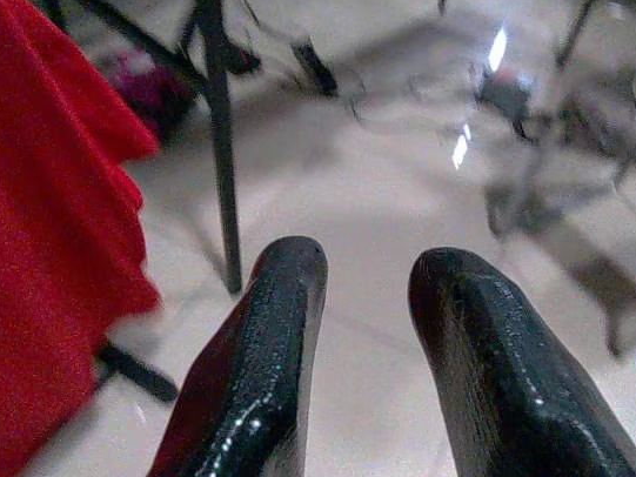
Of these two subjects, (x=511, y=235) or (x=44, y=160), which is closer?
(x=44, y=160)

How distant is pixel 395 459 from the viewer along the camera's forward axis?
78.5cm

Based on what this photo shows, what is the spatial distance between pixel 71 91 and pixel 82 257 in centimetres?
15.1

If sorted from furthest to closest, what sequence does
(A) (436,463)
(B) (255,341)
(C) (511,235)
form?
1. (C) (511,235)
2. (A) (436,463)
3. (B) (255,341)

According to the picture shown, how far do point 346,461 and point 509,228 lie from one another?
618 millimetres

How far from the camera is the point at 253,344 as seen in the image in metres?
0.063

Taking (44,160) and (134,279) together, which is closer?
(44,160)

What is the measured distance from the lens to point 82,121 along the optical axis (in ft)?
1.315

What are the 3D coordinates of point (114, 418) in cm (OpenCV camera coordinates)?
(-33.9, 30.0, 81.8)

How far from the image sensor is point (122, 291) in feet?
1.664

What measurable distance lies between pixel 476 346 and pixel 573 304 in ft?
3.448

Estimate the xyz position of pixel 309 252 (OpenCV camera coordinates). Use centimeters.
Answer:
(-0.2, 0.3, 9.4)

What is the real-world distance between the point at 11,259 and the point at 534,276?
3.147 ft

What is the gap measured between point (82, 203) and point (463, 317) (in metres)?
0.399

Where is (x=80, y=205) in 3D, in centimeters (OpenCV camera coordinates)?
(-19.9, -2.8, 40.3)

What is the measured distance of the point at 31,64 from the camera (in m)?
0.315

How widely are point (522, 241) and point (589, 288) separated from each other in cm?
16.9

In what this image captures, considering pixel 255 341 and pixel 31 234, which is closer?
pixel 255 341

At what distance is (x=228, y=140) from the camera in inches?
27.96

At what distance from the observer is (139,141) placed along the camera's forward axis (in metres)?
0.441

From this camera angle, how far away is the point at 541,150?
0.912 metres

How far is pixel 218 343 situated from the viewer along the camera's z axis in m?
0.067

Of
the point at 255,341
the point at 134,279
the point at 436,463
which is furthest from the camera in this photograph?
the point at 436,463
